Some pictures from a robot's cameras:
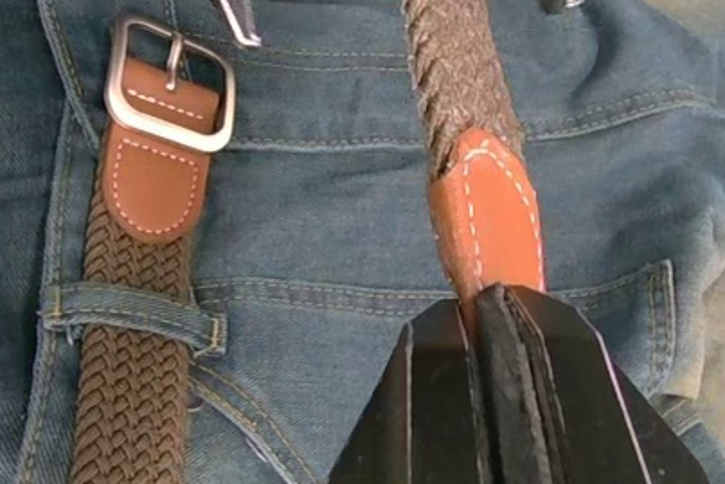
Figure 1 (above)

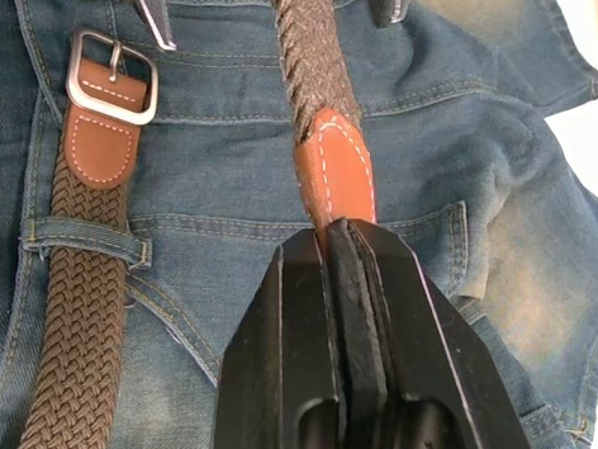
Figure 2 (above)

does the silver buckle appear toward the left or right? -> left
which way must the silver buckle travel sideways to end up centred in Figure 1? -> right
